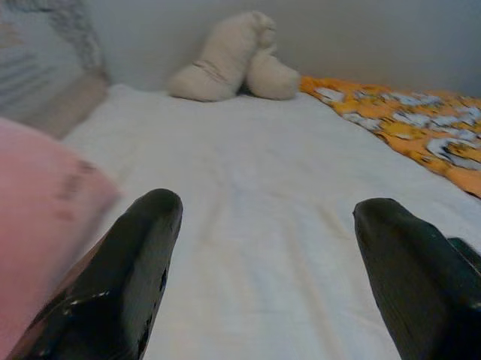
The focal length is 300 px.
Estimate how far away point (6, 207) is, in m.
0.245
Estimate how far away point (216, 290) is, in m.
0.322
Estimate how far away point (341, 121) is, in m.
0.889
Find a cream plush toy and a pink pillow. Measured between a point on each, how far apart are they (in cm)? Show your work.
Cream plush toy: at (229, 60), depth ≈ 101.8 cm
Pink pillow: at (37, 218), depth ≈ 27.2 cm
Difference across the image ≈ 46.6 cm
Depth difference = 101.8 − 27.2 = 74.6 cm
Distance = √(difference across the image² + depth difference²) = √(46.6² + 74.6²) = 88.0 cm
